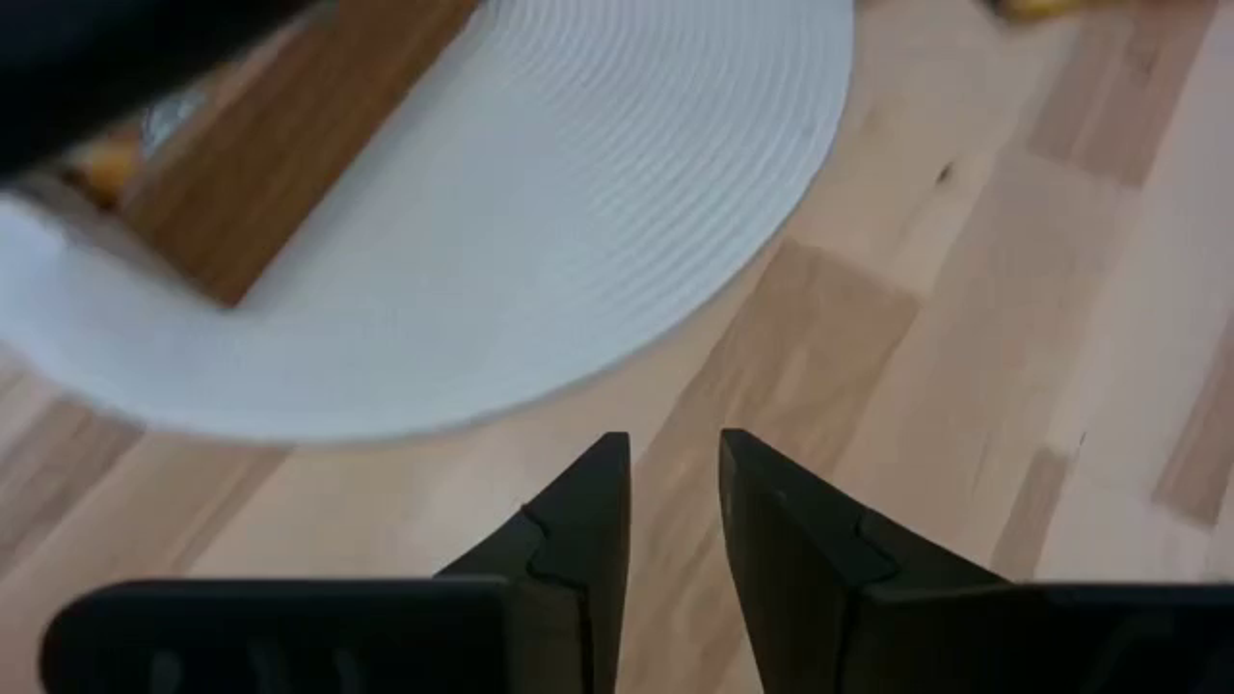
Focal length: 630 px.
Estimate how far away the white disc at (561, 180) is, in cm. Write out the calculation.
True span ~ 29.9 cm
Edges: (55, 380), (851, 66)
Span in the image = sqrt((851 - 55)**2 + (380 - 66)**2) = 856 px
Distance = focal length * true span / span in the image = 630 * 29.9 / 856 = 22.0 cm
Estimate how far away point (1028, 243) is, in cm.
20.3
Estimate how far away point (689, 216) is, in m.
0.217
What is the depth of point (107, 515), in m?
0.184
